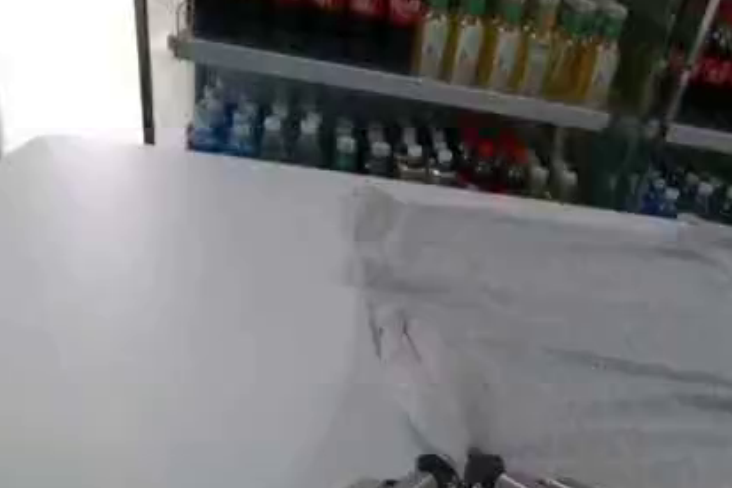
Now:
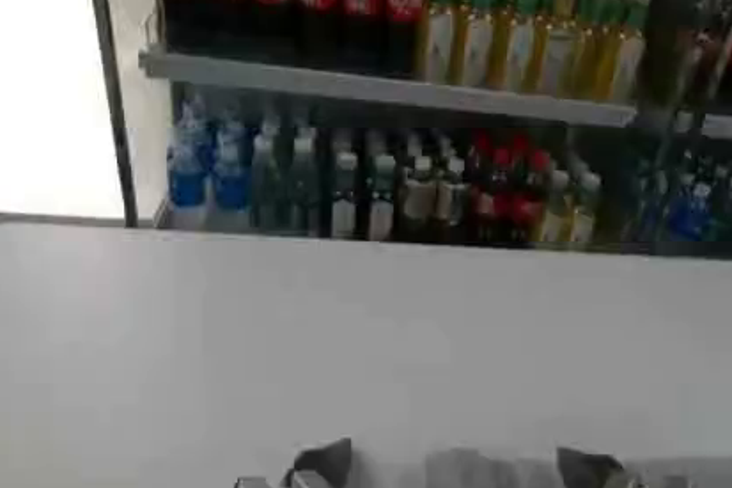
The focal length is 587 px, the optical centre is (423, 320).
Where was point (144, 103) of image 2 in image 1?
[170, 80]
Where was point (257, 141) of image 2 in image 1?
[268, 121]
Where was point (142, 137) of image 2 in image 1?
[166, 108]
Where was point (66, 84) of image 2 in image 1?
[103, 66]
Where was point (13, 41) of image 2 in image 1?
[59, 24]
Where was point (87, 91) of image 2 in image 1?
[121, 74]
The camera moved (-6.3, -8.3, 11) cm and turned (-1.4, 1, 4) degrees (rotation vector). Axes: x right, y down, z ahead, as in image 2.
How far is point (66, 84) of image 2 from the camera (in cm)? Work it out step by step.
Same point in image 1: (103, 66)
Lens distortion: small
Corrected for the turn = (103, 66) rotated by (1.4, -1, -4) degrees = (68, 70)
Disparity in y = 70 - 84 = -14 px
Pixels from centre = 70 - 320 = -250 px
Depth = (focal length * move down - pixels from centre * move ahead) / disparity = (587 * (-8.3) - (-250) * 11) / (-14) = (-4872.1 - (-2750)) / (-14) = -2122.1 / (-14) = 151.6 cm
